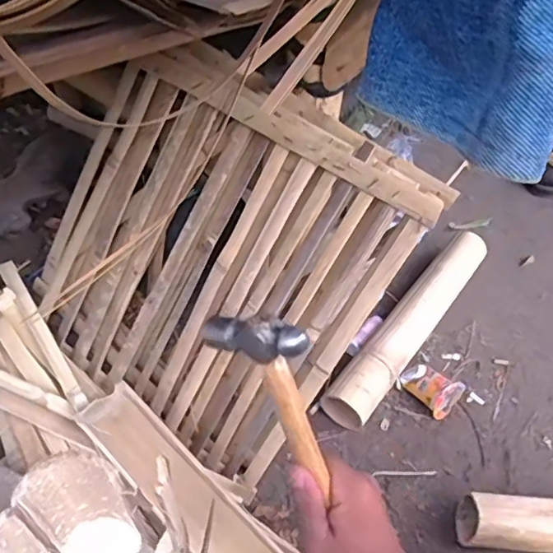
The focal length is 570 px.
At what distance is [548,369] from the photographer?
103.3 centimetres

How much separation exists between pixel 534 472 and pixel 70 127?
1.20 metres

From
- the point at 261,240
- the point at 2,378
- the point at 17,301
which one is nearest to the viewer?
the point at 261,240

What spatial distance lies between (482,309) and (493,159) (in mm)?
990

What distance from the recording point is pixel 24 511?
342 mm

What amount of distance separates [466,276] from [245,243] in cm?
53.4

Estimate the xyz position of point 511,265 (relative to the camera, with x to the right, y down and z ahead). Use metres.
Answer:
(0.494, -0.023, 1.200)

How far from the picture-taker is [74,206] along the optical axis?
951mm

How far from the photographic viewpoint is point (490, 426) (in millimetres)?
946

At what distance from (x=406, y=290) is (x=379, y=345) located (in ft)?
0.70

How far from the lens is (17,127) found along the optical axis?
4.423 ft

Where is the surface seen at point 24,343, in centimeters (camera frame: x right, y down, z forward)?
(-39.9, 10.6, 90.4)

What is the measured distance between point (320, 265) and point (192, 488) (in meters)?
0.34

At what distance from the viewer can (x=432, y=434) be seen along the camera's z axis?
92.2cm

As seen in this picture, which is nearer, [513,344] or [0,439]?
[0,439]

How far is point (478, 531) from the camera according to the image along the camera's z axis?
0.77 m

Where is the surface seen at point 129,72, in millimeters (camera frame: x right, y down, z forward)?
(-225, -313, 875)

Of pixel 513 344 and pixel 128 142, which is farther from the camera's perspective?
pixel 513 344

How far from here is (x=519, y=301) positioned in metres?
1.13

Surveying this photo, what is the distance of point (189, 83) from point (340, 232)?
0.997ft

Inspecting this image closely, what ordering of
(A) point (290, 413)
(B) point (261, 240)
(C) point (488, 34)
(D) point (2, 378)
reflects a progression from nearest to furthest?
1. (C) point (488, 34)
2. (A) point (290, 413)
3. (B) point (261, 240)
4. (D) point (2, 378)

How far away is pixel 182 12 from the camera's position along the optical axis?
42.6 centimetres

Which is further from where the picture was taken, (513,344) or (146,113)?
(513,344)
